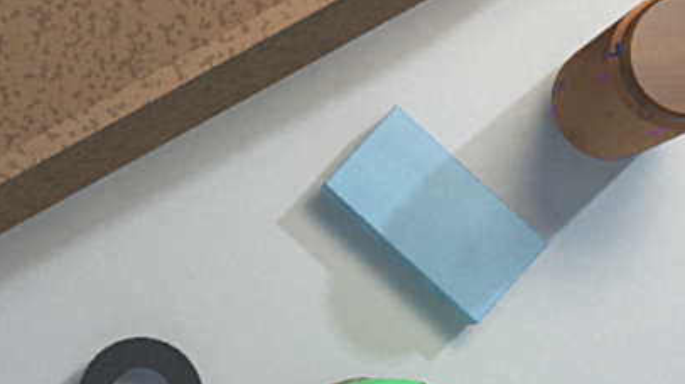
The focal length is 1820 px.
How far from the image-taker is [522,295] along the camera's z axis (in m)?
0.933

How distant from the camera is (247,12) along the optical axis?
36.60 inches

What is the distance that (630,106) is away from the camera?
81.7 cm

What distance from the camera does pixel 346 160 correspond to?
90.3 cm

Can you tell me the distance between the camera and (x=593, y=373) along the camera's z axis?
0.932 m

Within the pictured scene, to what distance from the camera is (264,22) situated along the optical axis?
761 millimetres
